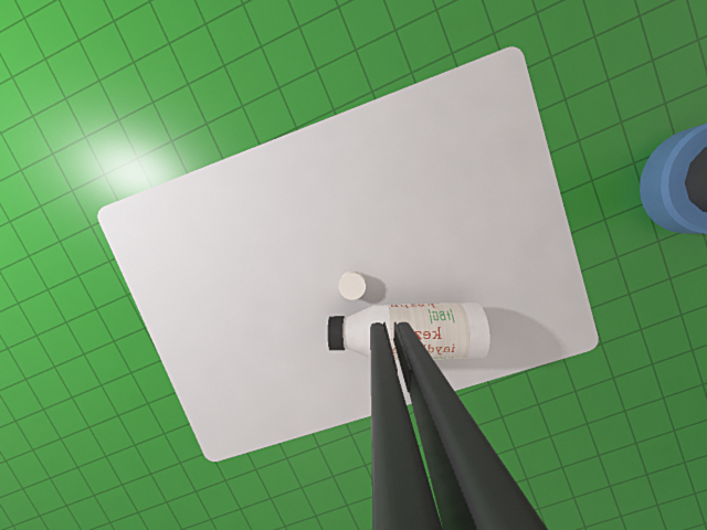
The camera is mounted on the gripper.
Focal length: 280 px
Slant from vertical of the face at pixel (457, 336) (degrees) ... 81
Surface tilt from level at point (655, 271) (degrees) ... 0
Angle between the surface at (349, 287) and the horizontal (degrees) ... 0
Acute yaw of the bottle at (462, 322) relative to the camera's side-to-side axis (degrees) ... 2
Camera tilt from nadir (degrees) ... 8
